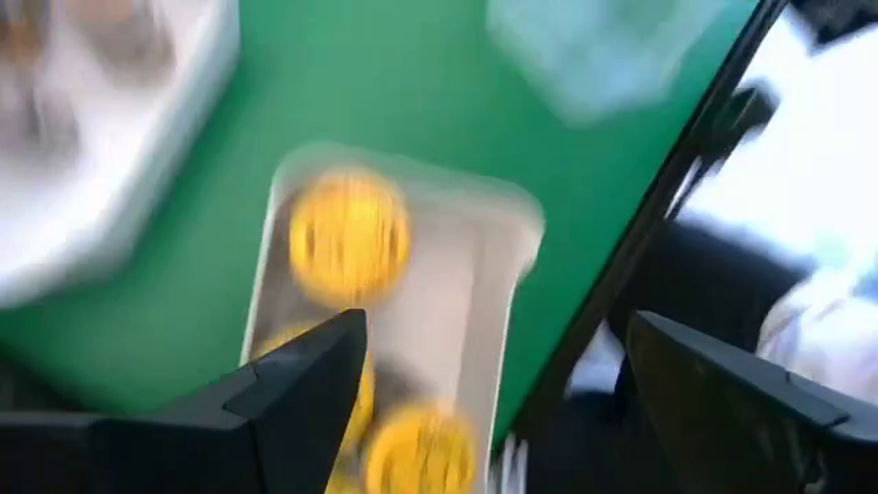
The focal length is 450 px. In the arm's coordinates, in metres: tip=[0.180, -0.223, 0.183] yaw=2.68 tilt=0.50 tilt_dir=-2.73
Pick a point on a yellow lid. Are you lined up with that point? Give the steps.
Yellow lid: pixel (349, 224)
Where the gripper would land: (363, 289)
Error right in the picture ≈ -0.024 m
Error up in the picture ≈ 0.032 m
Picture right, in the arm's axes = (cos(yaw), sin(yaw)) = (cos(2.68), sin(2.68)) = (-0.895, 0.445)
Picture up, in the arm's axes = (-sin(yaw), cos(yaw)) = (-0.445, -0.895)
Move = error right × picture right + error up × picture up = -0.024 × (-0.895, 0.445) + 0.032 × (-0.445, -0.895) = (0.007, -0.039) m
Goal = tip + move = (0.180, -0.223) + (0.007, -0.039) = (0.187, -0.262) m
Distance to move = √(0.007² + (-0.039)²) = 0.040 m
Lined up (within 0.02 m)? 0.040 ≥ 0.02, so no
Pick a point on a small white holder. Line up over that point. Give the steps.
Small white holder: pixel (80, 196)
Where the gripper would land: (363, 289)
Error right in the picture ≈ -0.155 m
Error up in the picture ≈ 0.055 m
Picture right, in the arm's axes = (cos(yaw), sin(yaw)) = (cos(2.68), sin(2.68)) = (-0.895, 0.445)
Picture up, in the arm's axes = (-sin(yaw), cos(yaw)) = (-0.445, -0.895)
Move = error right × picture right + error up × picture up = -0.155 × (-0.895, 0.445) + 0.055 × (-0.445, -0.895) = (0.114, -0.118) m
Goal = tip + move = (0.180, -0.223) + (0.114, -0.118) = (0.294, -0.341) m
Distance to move = √(0.114² + (-0.118)²) = 0.164 m
Already lined up (within 0.02 m)? 0.164 ≥ 0.02, so no
